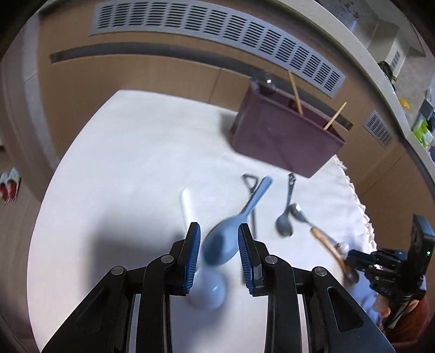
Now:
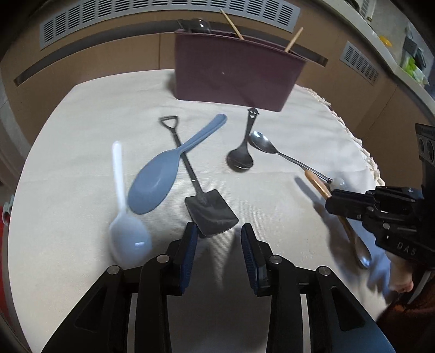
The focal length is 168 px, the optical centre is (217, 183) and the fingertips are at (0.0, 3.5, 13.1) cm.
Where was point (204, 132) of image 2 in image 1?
[259, 195]
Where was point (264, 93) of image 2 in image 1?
[302, 161]
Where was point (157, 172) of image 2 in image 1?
[230, 232]
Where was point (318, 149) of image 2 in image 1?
[333, 216]
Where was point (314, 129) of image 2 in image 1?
[332, 197]
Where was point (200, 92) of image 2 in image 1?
[251, 147]
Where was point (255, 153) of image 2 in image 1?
[293, 221]
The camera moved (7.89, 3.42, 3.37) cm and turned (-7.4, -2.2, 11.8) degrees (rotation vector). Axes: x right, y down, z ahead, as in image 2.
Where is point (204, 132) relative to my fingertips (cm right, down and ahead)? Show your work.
Same point in image 1: (259, 195)
Lens distortion: small
Without the rotation = (259, 195) rotated by (7.4, 2.2, -11.8) degrees = (265, 164)
Shift in x = 265 - 204 = 61 px
Pixels from centre = 265 - 217 = 48 px
Depth = (focal length * move right - pixels from centre * move ahead) / shift = (168 * 7.89 - 48 * 3.37) / 61 = (1325.52 - 161.76) / 61 = 1163.76 / 61 = 19.1 cm
Right of the camera ≈ -1.5 cm
Down from the camera ≈ -6.0 cm
Offset = (right, down, depth) - fingertips = (-1.5, -6.0, 19.1) - (0.0, 3.5, 13.1) = (-1.5, -9.5, 6.0) cm
If I closed now, would that point be between the fingertips? no
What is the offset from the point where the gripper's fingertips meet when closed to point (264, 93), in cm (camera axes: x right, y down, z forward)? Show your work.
Same point in image 1: (302, 161)
Lens distortion: too large to triangulate
Estimated depth ≈ 21.8 cm
Right of the camera ≈ 6.9 cm
Down from the camera ≈ -13.5 cm
Offset = (right, down, depth) - fingertips = (6.9, -13.5, 21.8) - (0.0, 3.5, 13.1) = (6.9, -17.0, 8.7) cm
If I closed now, would that point be between the fingertips? no
